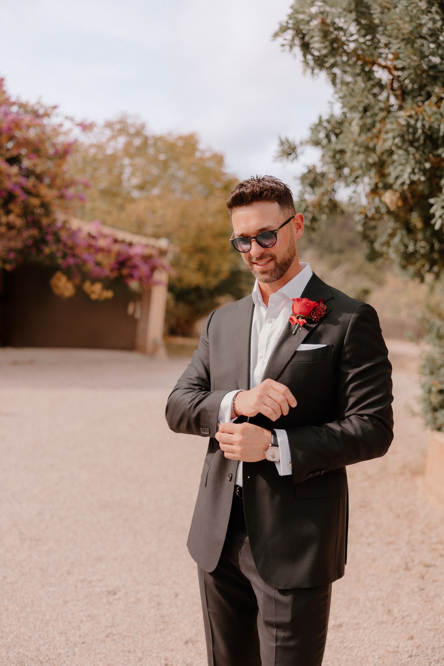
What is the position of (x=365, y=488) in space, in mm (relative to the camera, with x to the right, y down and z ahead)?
(1450, 1569, 5293)

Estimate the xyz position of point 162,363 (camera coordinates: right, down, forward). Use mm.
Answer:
(-1604, 824, 14172)

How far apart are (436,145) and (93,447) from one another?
15.9ft

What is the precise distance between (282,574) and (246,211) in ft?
3.83

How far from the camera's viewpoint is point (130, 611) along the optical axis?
3062mm

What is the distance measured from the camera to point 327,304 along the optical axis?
1766 mm

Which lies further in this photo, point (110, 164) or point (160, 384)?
point (110, 164)

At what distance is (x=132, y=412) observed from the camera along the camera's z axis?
818 centimetres

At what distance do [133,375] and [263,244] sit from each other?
34.2ft

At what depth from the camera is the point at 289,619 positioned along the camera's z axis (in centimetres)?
160

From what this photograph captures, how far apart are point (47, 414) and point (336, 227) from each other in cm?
3479

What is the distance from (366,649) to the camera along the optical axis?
2766 millimetres

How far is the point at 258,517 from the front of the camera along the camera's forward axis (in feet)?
5.57

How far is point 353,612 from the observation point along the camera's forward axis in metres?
3.12

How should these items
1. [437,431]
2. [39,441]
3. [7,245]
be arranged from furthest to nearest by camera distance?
[7,245] → [39,441] → [437,431]

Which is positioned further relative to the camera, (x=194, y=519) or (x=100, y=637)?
(x=100, y=637)

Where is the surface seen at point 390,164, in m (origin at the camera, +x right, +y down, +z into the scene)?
(1.20, -1.20, 3.74)

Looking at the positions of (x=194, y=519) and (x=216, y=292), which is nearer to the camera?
(x=194, y=519)

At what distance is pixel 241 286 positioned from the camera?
2078 cm

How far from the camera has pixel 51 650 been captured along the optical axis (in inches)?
105

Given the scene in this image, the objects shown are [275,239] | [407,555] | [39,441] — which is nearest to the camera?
[275,239]

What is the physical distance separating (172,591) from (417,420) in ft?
21.3

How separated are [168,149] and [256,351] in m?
20.7
